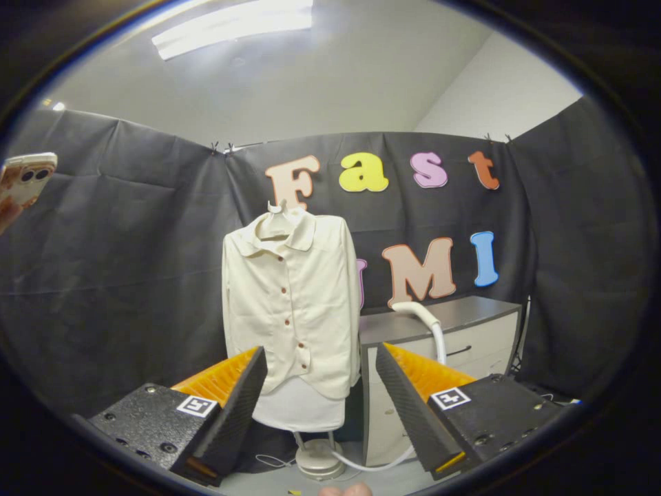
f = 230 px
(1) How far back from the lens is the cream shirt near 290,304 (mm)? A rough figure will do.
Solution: Roughly 635 millimeters.
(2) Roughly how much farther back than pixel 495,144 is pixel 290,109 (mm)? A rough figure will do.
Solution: 685 millimeters, approximately.
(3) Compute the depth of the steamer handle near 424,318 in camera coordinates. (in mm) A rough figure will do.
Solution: 610 millimeters from the camera.
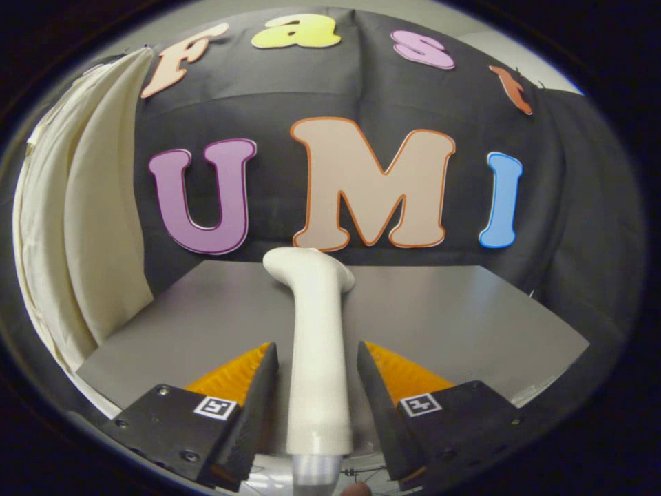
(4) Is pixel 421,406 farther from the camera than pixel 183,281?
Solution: no
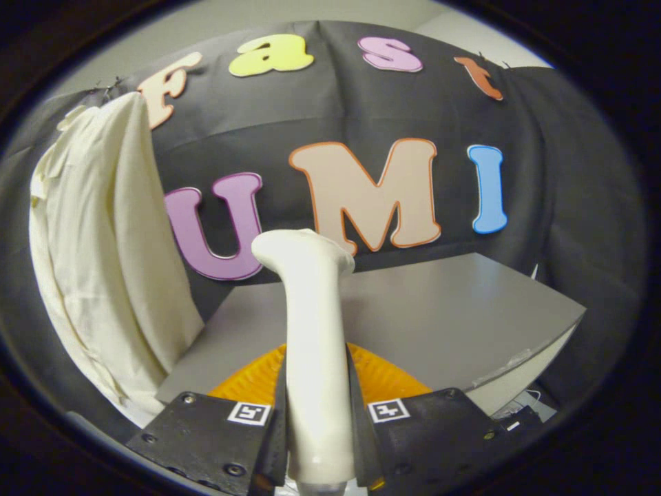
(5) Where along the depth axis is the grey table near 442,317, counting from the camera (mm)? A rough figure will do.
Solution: Estimated at 258 millimeters.
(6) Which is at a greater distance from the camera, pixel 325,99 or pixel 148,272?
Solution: Probably pixel 325,99.
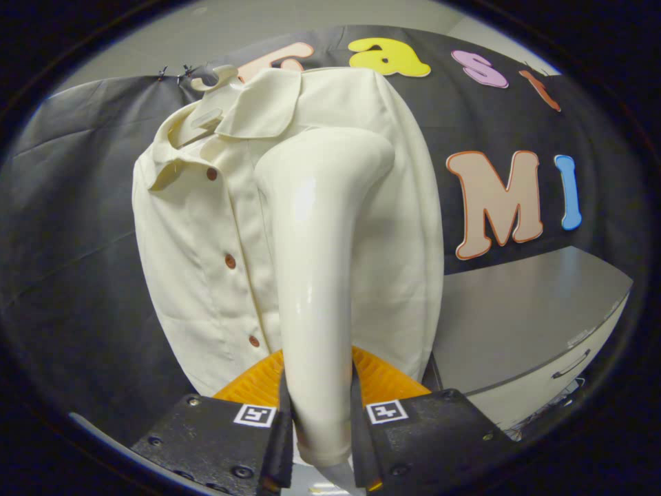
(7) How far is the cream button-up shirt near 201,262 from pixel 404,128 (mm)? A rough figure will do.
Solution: Roughly 241 millimeters.
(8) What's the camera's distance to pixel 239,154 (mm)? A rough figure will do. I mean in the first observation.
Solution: Looks like 1100 millimeters.
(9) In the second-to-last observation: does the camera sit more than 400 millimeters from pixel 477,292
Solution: no
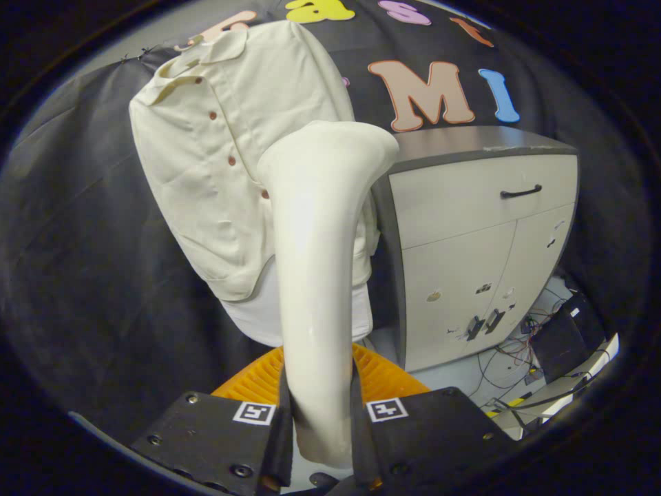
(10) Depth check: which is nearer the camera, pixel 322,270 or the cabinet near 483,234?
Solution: I'd say pixel 322,270.
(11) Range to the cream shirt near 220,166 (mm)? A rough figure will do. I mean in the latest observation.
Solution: Approximately 305 millimeters.
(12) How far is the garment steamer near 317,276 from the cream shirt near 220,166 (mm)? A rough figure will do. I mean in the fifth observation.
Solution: Somewhere around 313 millimeters.
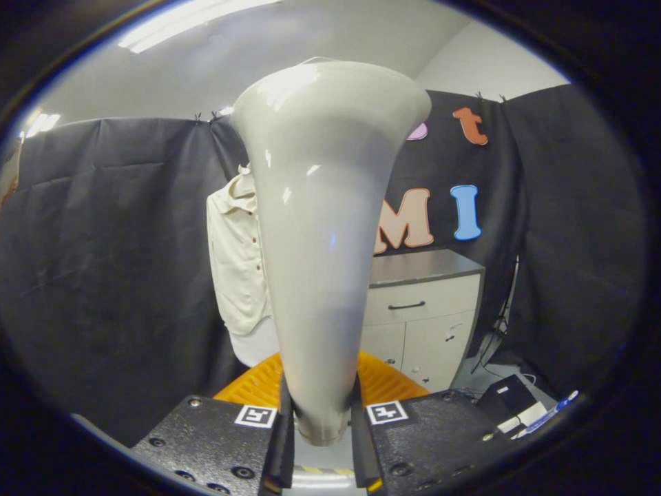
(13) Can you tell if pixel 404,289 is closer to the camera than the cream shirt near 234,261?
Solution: yes
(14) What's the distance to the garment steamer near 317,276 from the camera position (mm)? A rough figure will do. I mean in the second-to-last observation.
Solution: 96 millimeters or so.
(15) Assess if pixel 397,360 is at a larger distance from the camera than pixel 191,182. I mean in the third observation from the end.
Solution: no
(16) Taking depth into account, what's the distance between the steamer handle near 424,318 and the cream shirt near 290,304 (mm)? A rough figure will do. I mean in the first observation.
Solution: Straight line: 408 millimeters.
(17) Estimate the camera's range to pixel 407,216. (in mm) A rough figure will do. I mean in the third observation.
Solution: Roughly 572 millimeters.
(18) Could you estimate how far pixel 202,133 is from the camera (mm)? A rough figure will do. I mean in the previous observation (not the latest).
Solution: About 275 millimeters.
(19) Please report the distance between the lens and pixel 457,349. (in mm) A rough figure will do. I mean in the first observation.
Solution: About 533 millimeters.
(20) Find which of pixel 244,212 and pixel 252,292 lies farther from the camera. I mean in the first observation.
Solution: Pixel 244,212 is the more distant one.
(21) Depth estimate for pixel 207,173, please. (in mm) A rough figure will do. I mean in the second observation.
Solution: Roughly 435 millimeters from the viewpoint.
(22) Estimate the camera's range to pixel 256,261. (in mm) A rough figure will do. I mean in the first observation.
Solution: Pixel 256,261 sits about 671 millimeters away.
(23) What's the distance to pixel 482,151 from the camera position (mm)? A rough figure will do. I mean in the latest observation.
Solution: 865 millimeters from the camera.
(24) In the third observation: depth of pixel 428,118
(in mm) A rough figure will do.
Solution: Its depth is about 496 millimeters.
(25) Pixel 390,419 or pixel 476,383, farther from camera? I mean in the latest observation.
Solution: Pixel 476,383.
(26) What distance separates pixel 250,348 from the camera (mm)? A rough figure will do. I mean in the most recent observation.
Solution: 704 millimeters.
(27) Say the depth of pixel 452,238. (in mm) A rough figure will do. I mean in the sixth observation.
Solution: About 965 millimeters from the camera.
